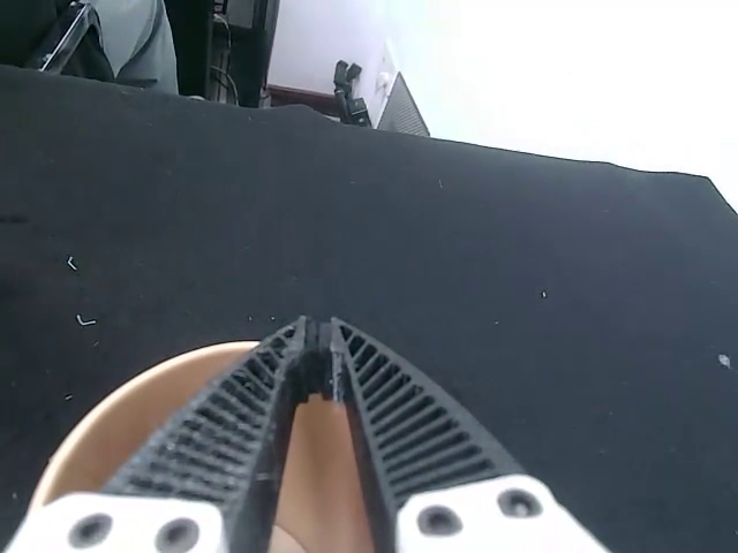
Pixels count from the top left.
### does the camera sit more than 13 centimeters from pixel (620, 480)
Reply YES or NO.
YES

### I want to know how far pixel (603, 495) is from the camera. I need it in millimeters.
Its depth is about 224 millimeters.

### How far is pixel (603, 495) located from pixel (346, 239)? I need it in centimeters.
Just about 17.0 centimeters.

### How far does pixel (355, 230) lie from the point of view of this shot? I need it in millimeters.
The camera is 290 millimeters from pixel (355, 230).

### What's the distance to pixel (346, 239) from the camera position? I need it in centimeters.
Its depth is about 28.4 centimeters.

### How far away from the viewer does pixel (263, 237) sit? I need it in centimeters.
It's about 27.0 centimeters away.

